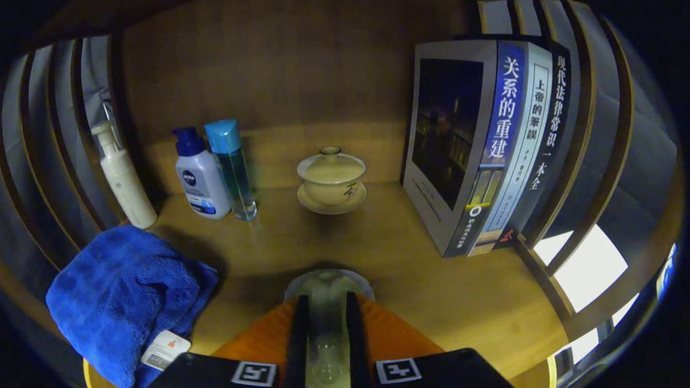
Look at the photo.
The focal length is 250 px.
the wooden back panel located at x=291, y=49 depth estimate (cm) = 25.7
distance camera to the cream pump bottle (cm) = 22.9
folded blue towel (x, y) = x=129, y=297
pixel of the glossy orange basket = Not visible
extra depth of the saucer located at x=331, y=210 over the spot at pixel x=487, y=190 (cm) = 11.2
